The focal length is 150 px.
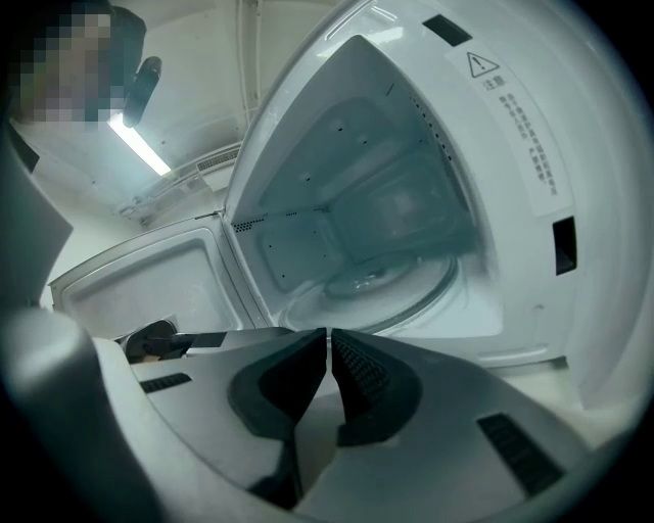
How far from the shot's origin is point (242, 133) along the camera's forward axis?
213.2 centimetres

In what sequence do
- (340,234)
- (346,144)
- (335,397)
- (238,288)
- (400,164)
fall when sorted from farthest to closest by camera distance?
(340,234), (400,164), (238,288), (346,144), (335,397)

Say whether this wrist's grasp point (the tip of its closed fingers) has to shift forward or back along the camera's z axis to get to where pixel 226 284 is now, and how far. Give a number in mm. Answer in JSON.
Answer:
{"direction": "forward", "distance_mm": 105}

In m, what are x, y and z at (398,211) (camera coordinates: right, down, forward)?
(0.143, -0.096, 0.299)

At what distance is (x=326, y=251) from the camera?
381 millimetres

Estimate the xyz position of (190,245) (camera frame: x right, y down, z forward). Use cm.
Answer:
(-21.5, -1.9, 19.1)

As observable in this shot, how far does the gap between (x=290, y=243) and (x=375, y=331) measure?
0.253 m

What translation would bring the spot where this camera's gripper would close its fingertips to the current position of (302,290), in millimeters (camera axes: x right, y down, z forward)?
(-45, 12, 193)

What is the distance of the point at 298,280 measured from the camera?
30.6cm

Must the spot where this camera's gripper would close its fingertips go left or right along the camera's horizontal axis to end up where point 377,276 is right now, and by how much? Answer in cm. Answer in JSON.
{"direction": "right", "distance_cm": 8.0}

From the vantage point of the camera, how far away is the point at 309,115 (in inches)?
3.78

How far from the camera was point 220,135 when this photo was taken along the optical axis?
1921mm

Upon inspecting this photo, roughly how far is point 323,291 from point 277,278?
0.287 feet

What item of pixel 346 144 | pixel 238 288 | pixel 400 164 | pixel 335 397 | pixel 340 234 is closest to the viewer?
pixel 335 397

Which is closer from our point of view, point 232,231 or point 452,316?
point 452,316

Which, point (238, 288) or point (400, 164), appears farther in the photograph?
point (400, 164)

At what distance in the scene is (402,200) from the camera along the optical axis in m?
0.286

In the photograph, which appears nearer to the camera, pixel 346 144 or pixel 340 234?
pixel 346 144

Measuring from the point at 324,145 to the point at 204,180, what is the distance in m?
3.474

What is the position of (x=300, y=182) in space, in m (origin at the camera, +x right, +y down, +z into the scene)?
(-0.050, -0.132, 0.251)

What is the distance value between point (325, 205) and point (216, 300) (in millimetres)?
318

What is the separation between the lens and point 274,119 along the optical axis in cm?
9.2

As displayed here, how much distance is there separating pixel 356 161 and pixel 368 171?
43 millimetres

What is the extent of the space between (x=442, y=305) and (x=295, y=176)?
248 mm

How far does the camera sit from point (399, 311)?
0.110 meters

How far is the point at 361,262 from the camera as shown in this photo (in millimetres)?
371

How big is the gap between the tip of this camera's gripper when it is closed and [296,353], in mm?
36
